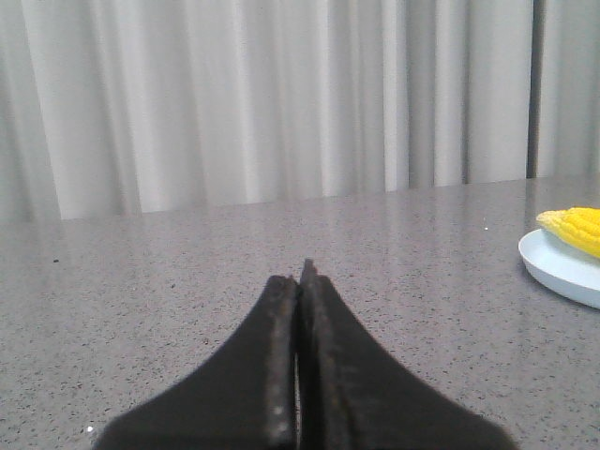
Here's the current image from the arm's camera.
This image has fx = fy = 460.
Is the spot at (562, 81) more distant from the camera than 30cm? Yes
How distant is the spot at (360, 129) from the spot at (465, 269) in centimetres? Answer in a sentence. The distance from the spot at (465, 269) to the spot at (360, 129) is 38.5cm.
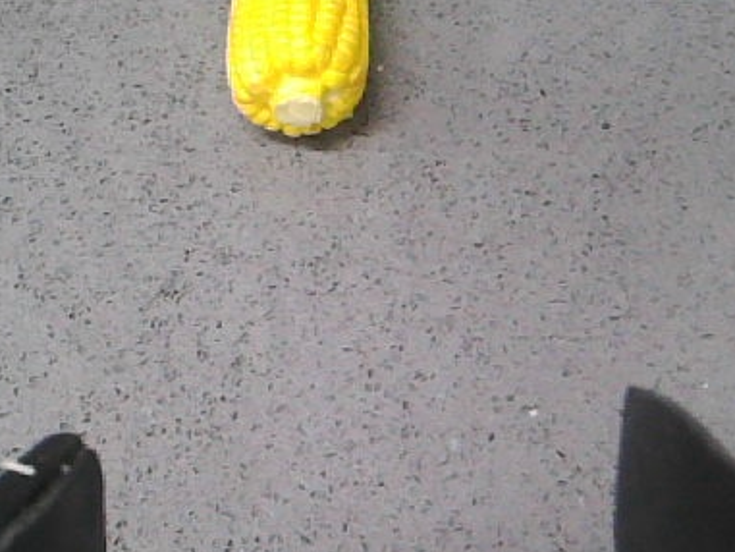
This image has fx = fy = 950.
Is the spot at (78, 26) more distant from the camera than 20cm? Yes
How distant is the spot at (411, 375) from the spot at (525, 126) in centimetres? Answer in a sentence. The distance from the spot at (525, 126) to the spot at (411, 375) is 11.1cm.
